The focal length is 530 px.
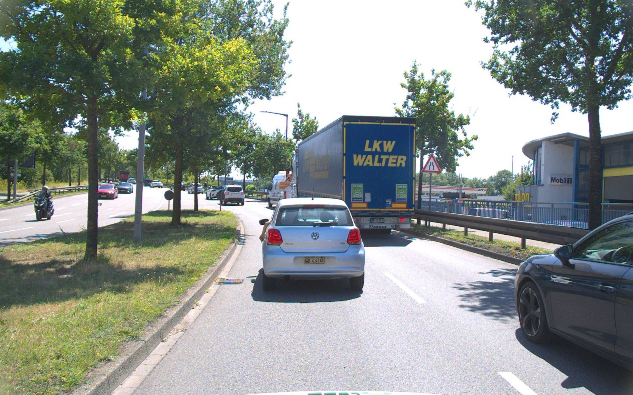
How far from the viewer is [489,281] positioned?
373 inches

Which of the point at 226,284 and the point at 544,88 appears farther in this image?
the point at 544,88

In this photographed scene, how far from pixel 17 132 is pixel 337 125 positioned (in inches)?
1233

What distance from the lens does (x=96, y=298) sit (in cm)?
695

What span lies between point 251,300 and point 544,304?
13.3 ft

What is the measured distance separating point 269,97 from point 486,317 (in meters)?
16.8

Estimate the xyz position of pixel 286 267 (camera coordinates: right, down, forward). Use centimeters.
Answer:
(-53, 105, 802)

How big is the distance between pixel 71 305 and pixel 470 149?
64.1 feet

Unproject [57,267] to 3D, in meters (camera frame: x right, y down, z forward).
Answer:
(-5.00, 1.31, 10.07)

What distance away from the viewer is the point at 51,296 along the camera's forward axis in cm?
730

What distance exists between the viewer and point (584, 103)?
12255 mm

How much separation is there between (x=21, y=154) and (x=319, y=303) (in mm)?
38502

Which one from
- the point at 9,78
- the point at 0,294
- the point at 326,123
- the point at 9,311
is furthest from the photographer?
the point at 326,123

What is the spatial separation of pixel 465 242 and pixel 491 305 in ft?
27.7

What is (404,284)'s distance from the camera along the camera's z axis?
914 cm

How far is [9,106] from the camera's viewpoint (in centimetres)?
1123

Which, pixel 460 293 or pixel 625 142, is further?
pixel 625 142

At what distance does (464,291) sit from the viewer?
853 cm

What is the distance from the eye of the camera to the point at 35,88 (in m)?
8.76

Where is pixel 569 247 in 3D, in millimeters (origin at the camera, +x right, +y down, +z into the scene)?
(2280, 466, 4896)

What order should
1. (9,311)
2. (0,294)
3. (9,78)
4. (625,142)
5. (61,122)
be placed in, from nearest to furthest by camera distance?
(9,311)
(0,294)
(9,78)
(61,122)
(625,142)

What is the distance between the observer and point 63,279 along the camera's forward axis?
856 cm
